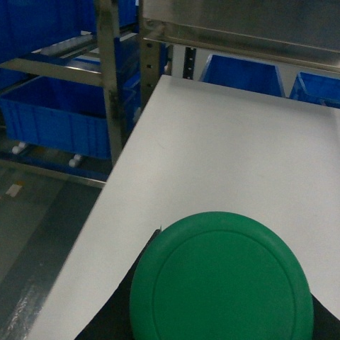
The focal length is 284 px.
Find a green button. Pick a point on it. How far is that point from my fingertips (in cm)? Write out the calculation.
Where the fingertips would meet: pixel (202, 239), depth ≈ 10.1 cm
Green button: pixel (221, 280), depth ≈ 6.5 cm
Forward = object depth - fingertip depth = 6.5 - 10.1 = -3.6 cm
Right of the fingertips ≈ 0.1 cm
Down from the fingertips ≈ 0.1 cm
Distance = sqrt(forward^2 + right^2 + down^2) = sqrt((-3.6)^2 + 0.1^2 + 0.1^2) = 3.6 cm
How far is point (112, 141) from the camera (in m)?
0.83
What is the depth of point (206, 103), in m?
0.51
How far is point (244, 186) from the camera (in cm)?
38.9
